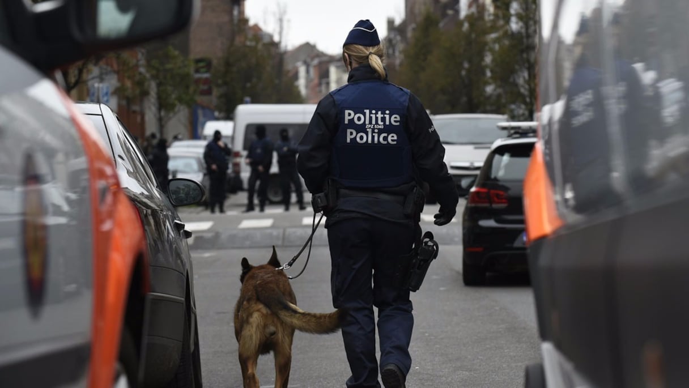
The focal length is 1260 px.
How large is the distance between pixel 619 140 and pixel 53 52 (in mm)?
1190

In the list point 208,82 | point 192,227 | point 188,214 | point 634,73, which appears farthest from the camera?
point 208,82

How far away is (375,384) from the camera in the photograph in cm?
612

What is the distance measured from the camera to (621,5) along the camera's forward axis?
261cm

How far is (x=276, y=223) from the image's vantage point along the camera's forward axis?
2219cm

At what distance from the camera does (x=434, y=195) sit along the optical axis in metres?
6.36

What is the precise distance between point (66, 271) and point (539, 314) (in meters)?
1.45

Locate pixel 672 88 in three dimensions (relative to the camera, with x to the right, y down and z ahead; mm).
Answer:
(584, -189, 2246)

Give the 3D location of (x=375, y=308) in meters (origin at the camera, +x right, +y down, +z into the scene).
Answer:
(0.28, 1.03, 11.37)

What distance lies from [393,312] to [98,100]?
741 inches

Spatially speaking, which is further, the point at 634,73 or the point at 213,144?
the point at 213,144

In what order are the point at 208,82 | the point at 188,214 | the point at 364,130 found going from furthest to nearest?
the point at 208,82 → the point at 188,214 → the point at 364,130

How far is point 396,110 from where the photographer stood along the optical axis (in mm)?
6141

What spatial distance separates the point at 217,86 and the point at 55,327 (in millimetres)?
74321

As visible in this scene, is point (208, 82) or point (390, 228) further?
point (208, 82)

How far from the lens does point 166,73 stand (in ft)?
164

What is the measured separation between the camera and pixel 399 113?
242 inches

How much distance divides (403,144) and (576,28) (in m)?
3.06

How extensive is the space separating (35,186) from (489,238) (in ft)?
34.1

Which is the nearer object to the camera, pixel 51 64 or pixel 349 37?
pixel 51 64

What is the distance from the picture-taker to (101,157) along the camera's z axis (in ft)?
9.94

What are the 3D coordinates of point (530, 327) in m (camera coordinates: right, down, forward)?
(1.41, 1.01, 9.57)

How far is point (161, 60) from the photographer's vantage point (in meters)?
51.2
